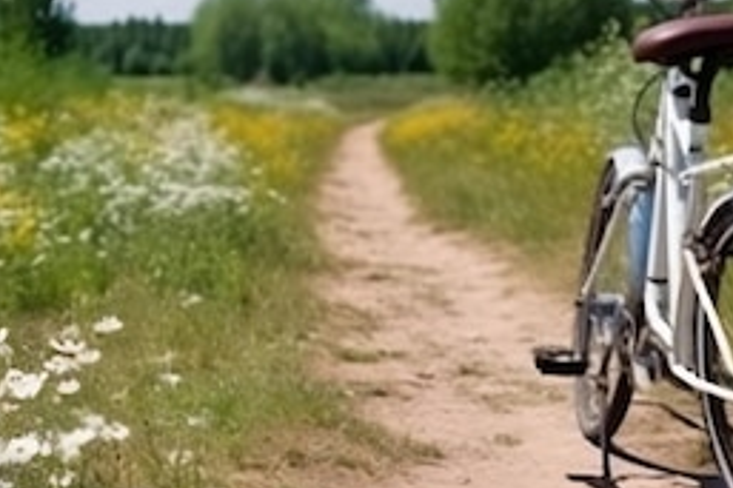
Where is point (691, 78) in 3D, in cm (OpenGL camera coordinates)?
(107, 55, -485)

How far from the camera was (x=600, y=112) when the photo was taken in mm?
17015

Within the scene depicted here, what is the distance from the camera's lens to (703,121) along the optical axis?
15.9 ft

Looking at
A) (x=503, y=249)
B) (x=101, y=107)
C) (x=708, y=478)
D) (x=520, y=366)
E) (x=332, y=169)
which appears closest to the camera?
(x=708, y=478)

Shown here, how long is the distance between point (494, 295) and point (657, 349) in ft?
16.9

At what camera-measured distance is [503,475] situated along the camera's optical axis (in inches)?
223

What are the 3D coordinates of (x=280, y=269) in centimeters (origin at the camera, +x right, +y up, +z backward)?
(-62, -18, -1043)

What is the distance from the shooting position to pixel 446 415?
6667 mm

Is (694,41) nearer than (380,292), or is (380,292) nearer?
(694,41)

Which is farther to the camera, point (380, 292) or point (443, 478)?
point (380, 292)

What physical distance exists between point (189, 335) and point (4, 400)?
114 inches

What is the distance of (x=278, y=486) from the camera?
503 centimetres

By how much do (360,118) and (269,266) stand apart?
54.3 m

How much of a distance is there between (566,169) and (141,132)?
493 centimetres

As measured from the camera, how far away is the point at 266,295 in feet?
29.6

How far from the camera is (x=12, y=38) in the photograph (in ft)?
63.1

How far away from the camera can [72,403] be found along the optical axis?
5266 millimetres

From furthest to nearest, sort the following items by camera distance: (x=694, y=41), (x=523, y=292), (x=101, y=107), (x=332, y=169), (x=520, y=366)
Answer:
(x=332, y=169), (x=101, y=107), (x=523, y=292), (x=520, y=366), (x=694, y=41)

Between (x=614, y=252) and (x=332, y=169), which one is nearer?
(x=614, y=252)

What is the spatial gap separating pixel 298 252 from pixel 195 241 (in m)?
1.69

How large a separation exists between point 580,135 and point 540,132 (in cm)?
255

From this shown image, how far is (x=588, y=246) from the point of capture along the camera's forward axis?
6.04 meters

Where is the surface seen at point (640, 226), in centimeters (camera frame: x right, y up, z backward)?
(96, 6, -517)
